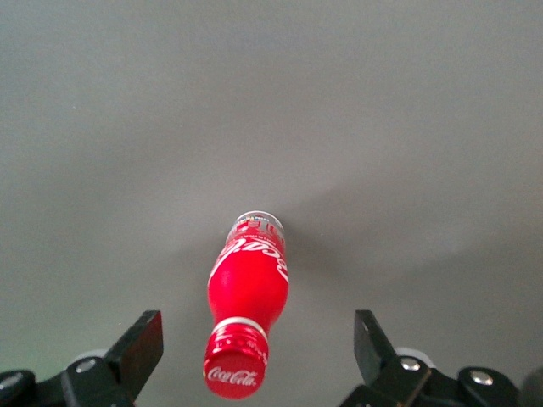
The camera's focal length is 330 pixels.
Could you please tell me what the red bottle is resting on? A plain grey surface.
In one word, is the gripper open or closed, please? Open
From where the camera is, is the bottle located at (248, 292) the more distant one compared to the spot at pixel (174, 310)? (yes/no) no
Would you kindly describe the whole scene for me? A red Coca-Cola bottle with white lettering and a red cap rests on a plain grey surface. The two black fingers of a gripper reach in from the lower left and lower right, spread apart. No other separate objects are clearly visible.
